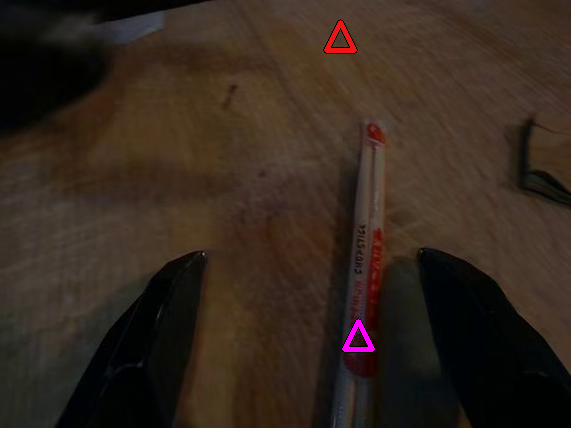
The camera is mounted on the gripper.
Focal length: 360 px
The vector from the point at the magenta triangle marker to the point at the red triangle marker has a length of one hundred sixty-six millimetres.
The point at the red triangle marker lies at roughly two hundred two millimetres from the camera.
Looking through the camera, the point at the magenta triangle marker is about one hundred millimetres away.
